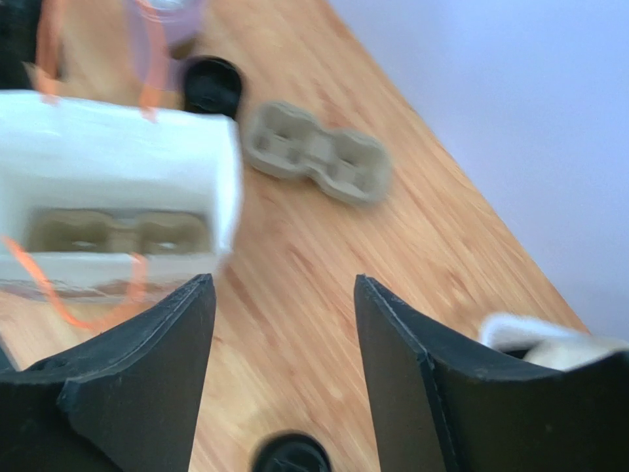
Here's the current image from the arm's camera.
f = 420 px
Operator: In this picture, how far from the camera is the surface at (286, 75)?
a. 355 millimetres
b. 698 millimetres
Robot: b
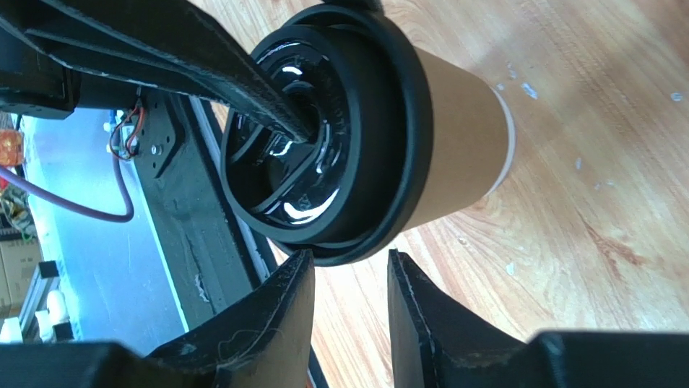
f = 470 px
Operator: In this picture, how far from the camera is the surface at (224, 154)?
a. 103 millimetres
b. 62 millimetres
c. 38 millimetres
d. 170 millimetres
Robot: d
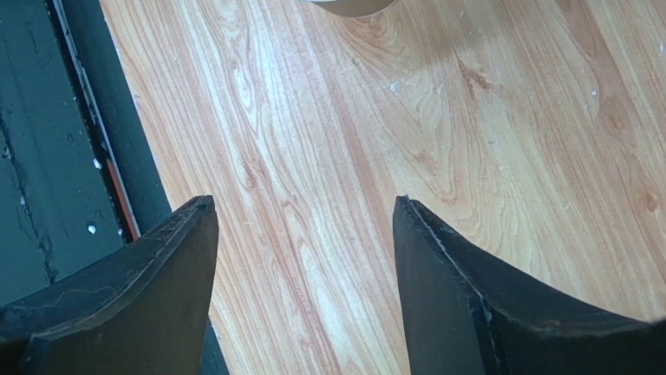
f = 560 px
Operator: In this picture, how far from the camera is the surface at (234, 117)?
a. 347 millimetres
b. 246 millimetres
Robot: a
